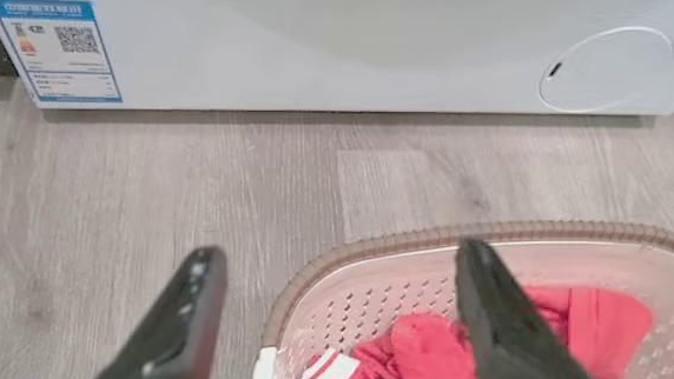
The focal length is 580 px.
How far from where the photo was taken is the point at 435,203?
0.515 m

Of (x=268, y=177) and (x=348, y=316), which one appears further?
(x=268, y=177)

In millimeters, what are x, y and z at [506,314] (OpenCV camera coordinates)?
(24, 18, 81)

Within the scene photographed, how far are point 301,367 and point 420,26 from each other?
0.854ft

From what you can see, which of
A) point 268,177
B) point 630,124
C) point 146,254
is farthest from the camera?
point 630,124

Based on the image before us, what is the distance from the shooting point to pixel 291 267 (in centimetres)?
46.8

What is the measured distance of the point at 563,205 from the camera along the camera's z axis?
53.0 centimetres

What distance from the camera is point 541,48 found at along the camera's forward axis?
46.3 centimetres

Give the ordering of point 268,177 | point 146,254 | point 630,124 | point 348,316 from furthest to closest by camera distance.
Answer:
point 630,124 > point 268,177 > point 146,254 > point 348,316

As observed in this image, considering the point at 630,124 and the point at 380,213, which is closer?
the point at 380,213

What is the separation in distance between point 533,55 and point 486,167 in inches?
4.59

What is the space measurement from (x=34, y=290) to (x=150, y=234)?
9.3cm

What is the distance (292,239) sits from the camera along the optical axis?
0.482m

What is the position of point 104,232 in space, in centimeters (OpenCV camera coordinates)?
(-18.8, 3.5, 47.1)

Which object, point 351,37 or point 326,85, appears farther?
point 326,85

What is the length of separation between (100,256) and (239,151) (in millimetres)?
146

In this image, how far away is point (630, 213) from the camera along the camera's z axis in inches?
20.98

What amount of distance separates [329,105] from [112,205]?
202mm

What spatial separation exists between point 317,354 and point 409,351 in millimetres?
58

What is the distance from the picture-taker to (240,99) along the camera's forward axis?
1.625 feet

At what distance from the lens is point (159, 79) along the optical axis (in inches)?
18.45

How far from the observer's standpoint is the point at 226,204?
49.4 centimetres

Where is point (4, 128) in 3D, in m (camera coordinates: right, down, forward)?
(-0.294, -0.053, 0.514)
